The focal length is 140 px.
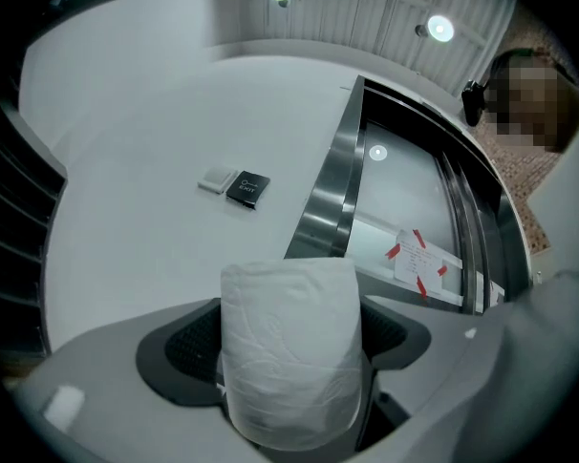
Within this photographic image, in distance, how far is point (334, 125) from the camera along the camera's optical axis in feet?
1.574

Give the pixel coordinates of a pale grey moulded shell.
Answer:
(88,404)

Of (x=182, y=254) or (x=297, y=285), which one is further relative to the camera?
(x=182, y=254)

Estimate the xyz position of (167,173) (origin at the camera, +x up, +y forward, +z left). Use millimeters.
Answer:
(185, 362, 392)

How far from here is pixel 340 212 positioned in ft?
0.946

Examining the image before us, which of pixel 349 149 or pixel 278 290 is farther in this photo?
pixel 349 149

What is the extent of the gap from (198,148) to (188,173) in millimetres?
119

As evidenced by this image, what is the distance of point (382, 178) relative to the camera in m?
0.645

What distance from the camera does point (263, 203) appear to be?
338 millimetres

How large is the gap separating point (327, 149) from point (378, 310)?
0.470m

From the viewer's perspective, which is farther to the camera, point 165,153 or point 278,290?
point 165,153

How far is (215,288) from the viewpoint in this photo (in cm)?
26.1

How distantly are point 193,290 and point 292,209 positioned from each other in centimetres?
28.2

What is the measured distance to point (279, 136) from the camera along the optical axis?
17.16 inches

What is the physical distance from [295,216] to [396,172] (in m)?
0.753

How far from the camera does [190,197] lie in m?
0.335

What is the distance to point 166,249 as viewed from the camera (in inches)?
11.02

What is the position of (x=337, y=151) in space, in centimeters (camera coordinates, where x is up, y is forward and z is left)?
(22.8, 36.6, -13.8)
